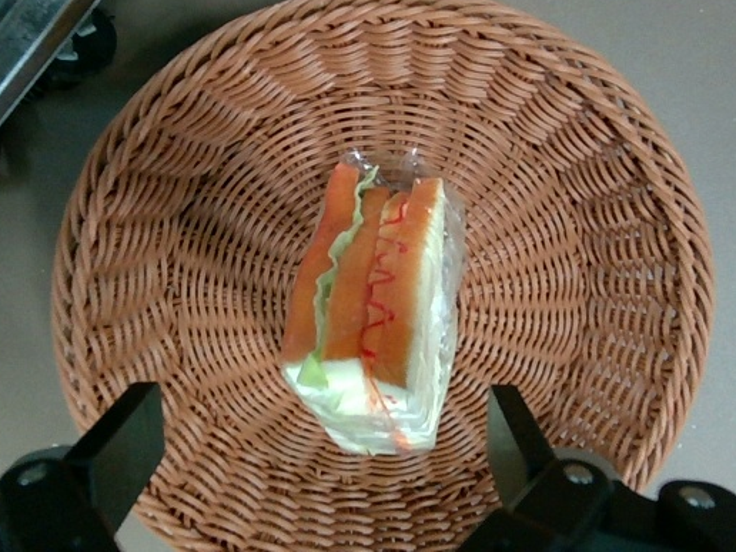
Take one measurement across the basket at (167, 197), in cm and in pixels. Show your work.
Actual size ≈ 28.6 cm
Edge pixels: (54, 268), (713, 268)
Size in the image = 713 - 54 = 659 px
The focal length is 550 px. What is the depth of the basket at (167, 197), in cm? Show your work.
Depth = focal length × actual size / size in the image = 550 × 28.6 / 659 = 23.9 cm
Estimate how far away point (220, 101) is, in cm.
24.3
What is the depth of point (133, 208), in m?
0.249
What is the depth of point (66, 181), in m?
0.281
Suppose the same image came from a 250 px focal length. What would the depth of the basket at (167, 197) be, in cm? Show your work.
Depth = focal length × actual size / size in the image = 250 × 28.6 / 659 = 10.8 cm
